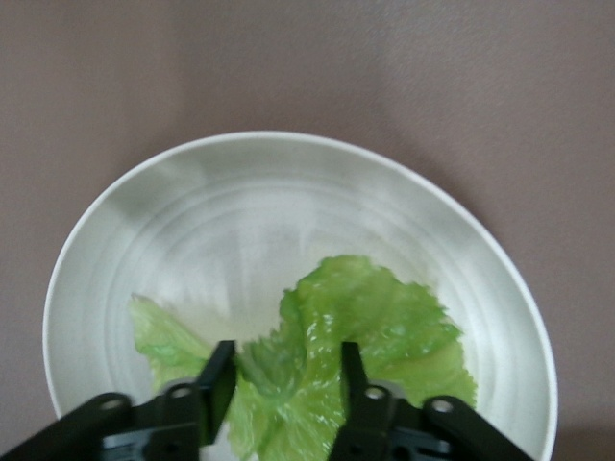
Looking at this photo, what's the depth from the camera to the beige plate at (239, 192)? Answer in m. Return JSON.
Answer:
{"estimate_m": 0.160}
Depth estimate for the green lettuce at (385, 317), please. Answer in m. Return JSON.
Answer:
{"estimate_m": 0.158}
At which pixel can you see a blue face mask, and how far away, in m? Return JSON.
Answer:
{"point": null, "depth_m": null}
